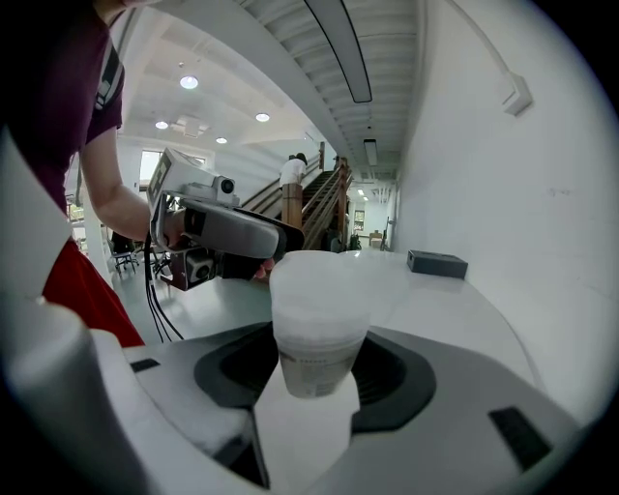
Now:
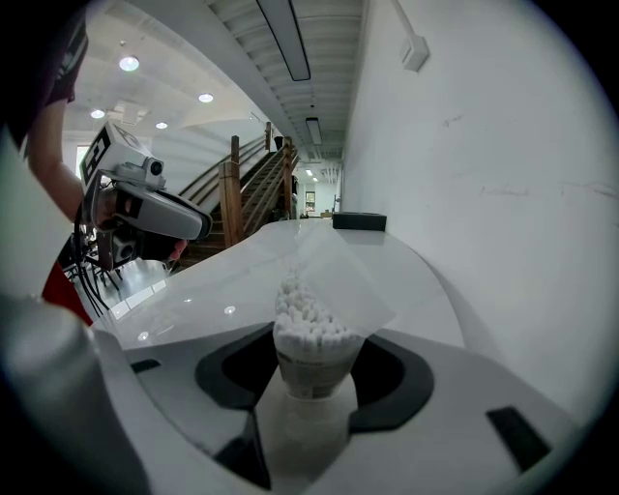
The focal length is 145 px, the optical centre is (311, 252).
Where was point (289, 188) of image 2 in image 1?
[343, 208]
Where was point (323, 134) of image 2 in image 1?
[379, 156]
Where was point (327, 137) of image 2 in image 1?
[382, 158]
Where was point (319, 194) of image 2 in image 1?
[369, 214]
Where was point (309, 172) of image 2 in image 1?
[360, 192]
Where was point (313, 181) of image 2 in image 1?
[364, 200]
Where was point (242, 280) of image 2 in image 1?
hidden
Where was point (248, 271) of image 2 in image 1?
hidden
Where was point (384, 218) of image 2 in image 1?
[465, 265]
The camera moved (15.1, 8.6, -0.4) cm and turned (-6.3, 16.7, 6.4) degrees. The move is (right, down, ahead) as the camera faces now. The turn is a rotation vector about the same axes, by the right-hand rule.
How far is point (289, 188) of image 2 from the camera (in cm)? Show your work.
In image 1: (343, 208)
Lens distortion: small
Corrected for the turn = (343, 208) rotated by (6.3, -16.7, -6.4) degrees = (295, 190)
Parallax in x = 295 - 289 = 6 px, too small to triangulate
Estimated depth ≈ 295.6 cm
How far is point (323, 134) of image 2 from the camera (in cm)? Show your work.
In image 1: (379, 156)
Lens distortion: too large to triangulate
Estimated depth ≈ 281.1 cm
